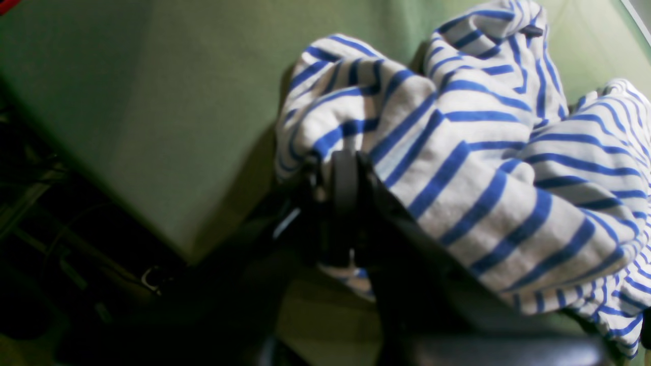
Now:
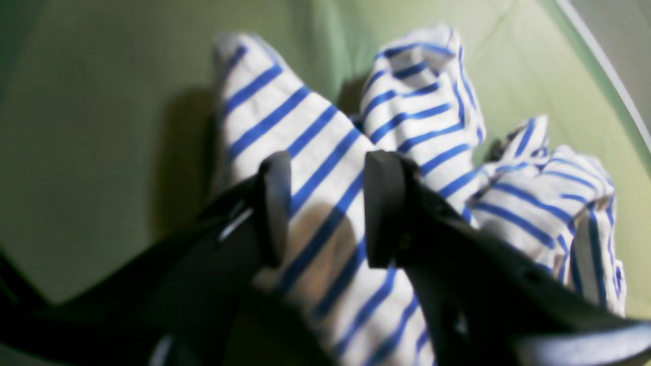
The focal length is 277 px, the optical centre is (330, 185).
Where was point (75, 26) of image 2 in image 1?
[197, 23]
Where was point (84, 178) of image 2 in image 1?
[217, 155]
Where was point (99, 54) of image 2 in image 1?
[218, 47]
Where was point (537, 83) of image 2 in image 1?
[615, 60]
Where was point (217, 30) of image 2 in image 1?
[310, 21]
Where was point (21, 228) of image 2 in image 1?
[174, 196]
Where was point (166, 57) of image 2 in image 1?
[270, 48]
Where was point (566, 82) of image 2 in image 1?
[646, 58]
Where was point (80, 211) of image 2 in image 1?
[217, 184]
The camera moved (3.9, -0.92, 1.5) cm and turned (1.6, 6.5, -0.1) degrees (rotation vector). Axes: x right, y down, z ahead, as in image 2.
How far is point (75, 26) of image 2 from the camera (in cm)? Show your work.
Same point in image 1: (197, 23)
Lens distortion: too large to triangulate
Estimated depth ≈ 15.1 cm
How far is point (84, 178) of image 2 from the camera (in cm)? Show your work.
Same point in image 1: (217, 155)
Lens distortion: small
Corrected for the turn = (217, 155) rotated by (-1.6, -6.5, 0.1) degrees = (179, 161)
Disparity in x = 179 − 84 = 95 px
Pixels from centre = 179 − 330 = -151 px
Depth = (focal length × move right − pixels from centre × move ahead) / disparity = (277 × 3.9 − (-151) × 1.5) / 95 = (1080.3 − (-226.5)) / 95 = 1306.8 / 95 = 13.8 cm
